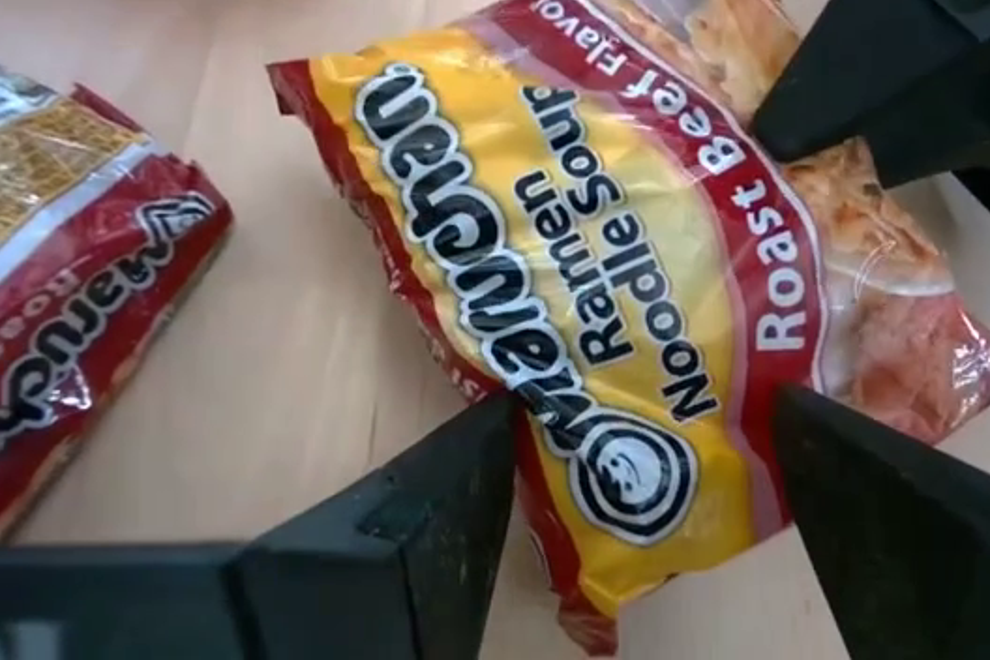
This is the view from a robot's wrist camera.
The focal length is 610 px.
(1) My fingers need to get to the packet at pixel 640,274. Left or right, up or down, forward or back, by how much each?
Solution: left: 0.1 inches, then up: 1.1 inches, then forward: 0.0 inches
